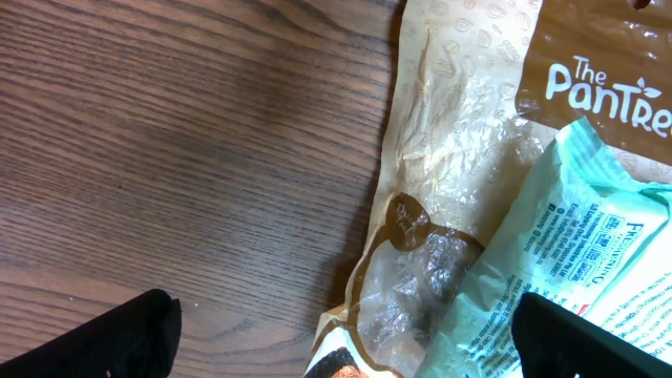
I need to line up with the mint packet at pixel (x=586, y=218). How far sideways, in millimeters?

About 66 millimeters to the right.

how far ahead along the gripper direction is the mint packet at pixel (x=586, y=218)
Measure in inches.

0.2 inches or so.

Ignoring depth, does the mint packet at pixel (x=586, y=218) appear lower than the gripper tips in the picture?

No.

